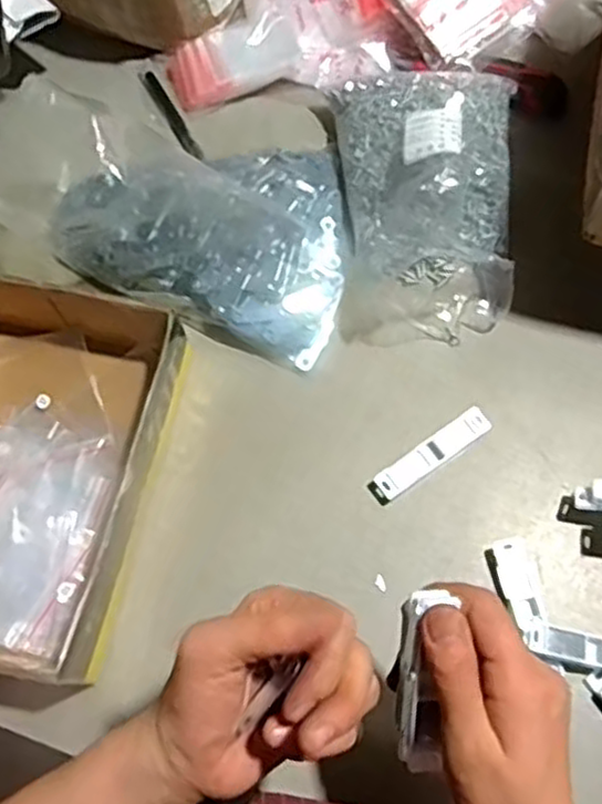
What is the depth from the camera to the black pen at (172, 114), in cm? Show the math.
Edges: (145, 71), (199, 159)
Real span across the line of sight ≈ 9.1 cm
Span in pixels = √((199 − 145)² + (159 − 71)²) = 103 px
Focal length ≈ 760 px
Distance from the camera = focal length × real span ÷ span in pixels = 760 × 9.1 ÷ 103 = 67.1 cm
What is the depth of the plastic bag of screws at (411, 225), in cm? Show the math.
Edges: (422, 71), (422, 338)
Real span across the line of sight ≈ 20.8 cm
Span in pixels = 338 − 71 = 267 px
Distance from the camera = focal length × real span ÷ span in pixels = 760 × 20.8 ÷ 267 = 59.2 cm
